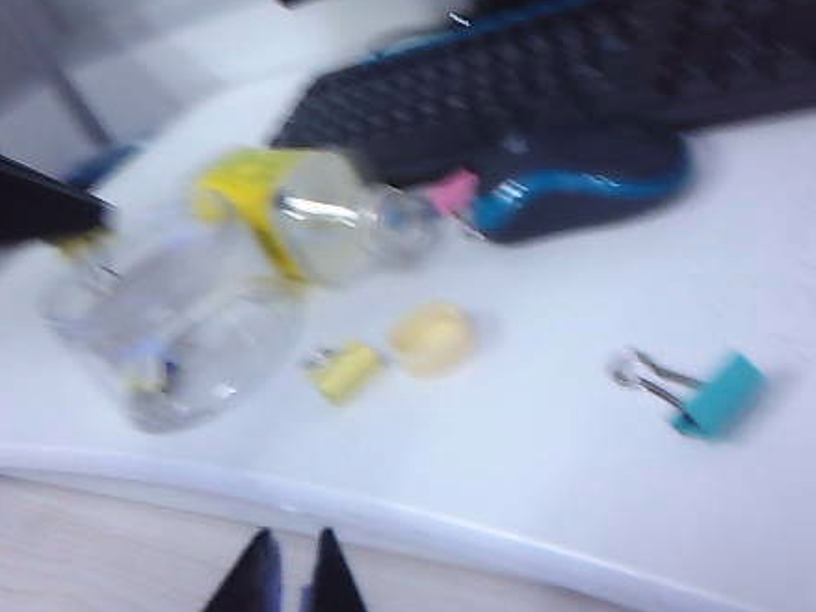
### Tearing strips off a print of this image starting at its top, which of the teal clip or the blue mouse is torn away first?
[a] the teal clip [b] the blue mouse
[b] the blue mouse

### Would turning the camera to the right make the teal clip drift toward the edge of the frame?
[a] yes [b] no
[b] no

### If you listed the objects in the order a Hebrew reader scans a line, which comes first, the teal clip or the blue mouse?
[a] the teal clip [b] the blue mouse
[a] the teal clip

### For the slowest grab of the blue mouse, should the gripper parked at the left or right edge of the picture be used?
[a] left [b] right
[a] left

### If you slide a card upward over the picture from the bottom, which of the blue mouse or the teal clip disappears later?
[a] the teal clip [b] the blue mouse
[b] the blue mouse

